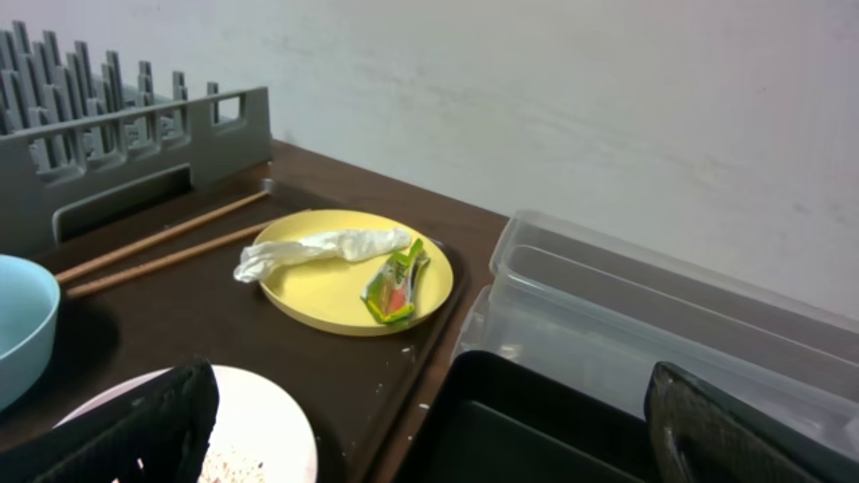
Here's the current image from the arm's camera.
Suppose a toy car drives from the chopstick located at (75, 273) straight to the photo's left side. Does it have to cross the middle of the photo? No
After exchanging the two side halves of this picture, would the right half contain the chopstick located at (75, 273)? Yes
